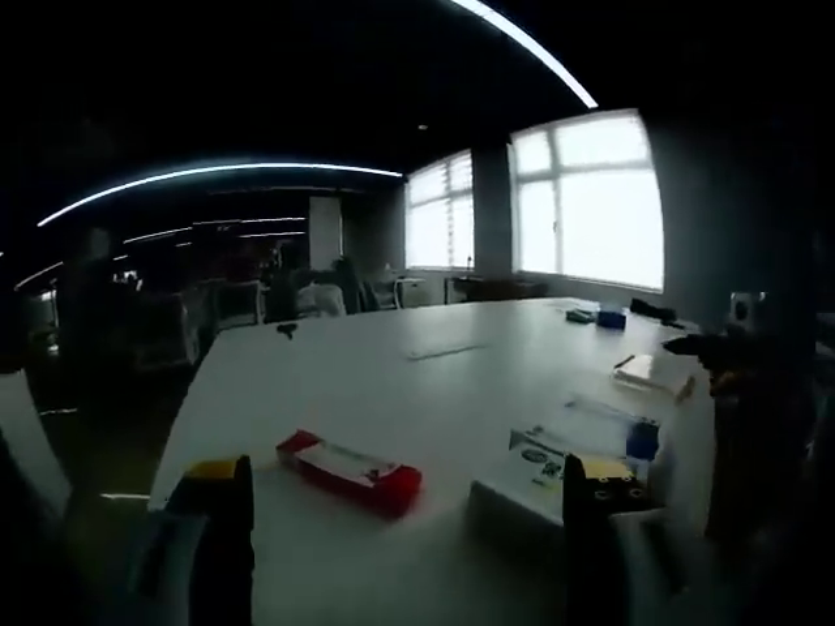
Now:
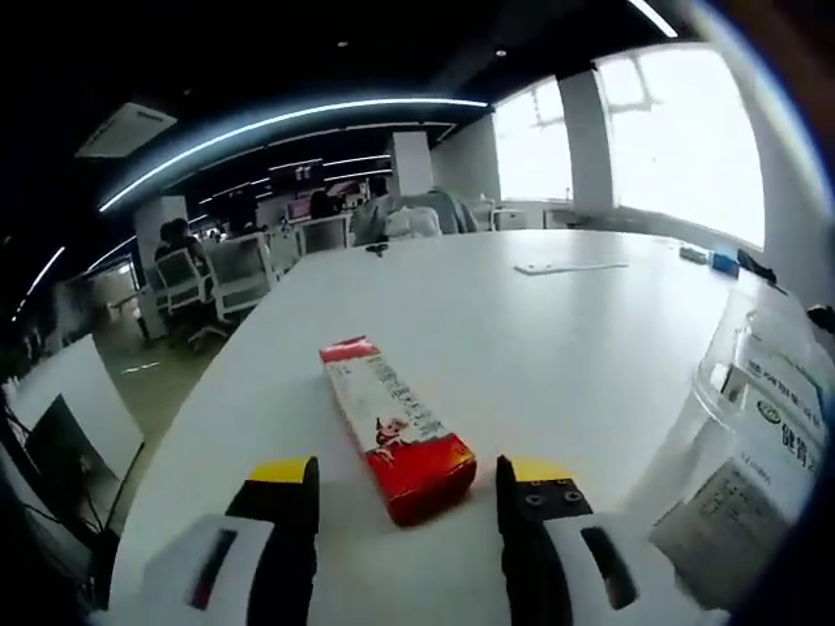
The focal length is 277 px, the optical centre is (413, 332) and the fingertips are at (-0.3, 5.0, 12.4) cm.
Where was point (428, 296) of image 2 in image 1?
[332, 382]
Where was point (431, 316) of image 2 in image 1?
[334, 399]
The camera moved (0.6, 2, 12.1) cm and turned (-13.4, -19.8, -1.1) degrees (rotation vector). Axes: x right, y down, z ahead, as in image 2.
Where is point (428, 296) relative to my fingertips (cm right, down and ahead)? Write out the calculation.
Same point in image 1: (332, 382)
Lens distortion: too large to triangulate
Depth: about 36.4 cm
Right of the camera = (x - centre x) * depth / focal length = (428 - 413) * 36.4 / 277 = 2.0 cm
Down from the camera = (y - centre y) * depth / focal length = (296 - 332) * 36.4 / 277 = -4.7 cm
Offset = (right, down, depth) - fingertips = (2.0, -4.7, 36.4) - (-0.3, 5.0, 12.4) = (2.3, -9.7, 24.0) cm
Between the fingers? no
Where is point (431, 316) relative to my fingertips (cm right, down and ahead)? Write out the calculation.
Same point in image 1: (334, 399)
Lens distortion: too large to triangulate
Depth: about 30.6 cm
Right of the camera = (x - centre x) * depth / focal length = (431 - 413) * 30.6 / 277 = 2.0 cm
Down from the camera = (y - centre y) * depth / focal length = (316 - 332) * 30.6 / 277 = -1.8 cm
Offset = (right, down, depth) - fingertips = (2.0, -1.8, 30.6) - (-0.3, 5.0, 12.4) = (2.3, -6.8, 18.2) cm
Between the fingers? no
